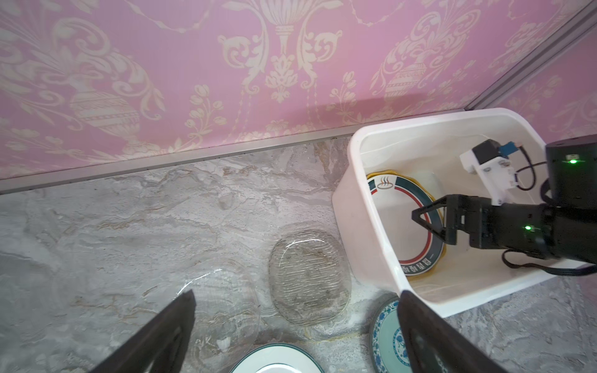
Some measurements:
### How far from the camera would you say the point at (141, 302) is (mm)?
about 338 millimeters

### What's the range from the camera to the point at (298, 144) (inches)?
about 19.2 inches

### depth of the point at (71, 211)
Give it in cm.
about 37.4 centimeters

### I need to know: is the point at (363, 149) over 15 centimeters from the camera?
yep

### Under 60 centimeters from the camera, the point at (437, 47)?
yep

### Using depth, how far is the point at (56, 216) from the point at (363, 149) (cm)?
about 53.8 centimeters

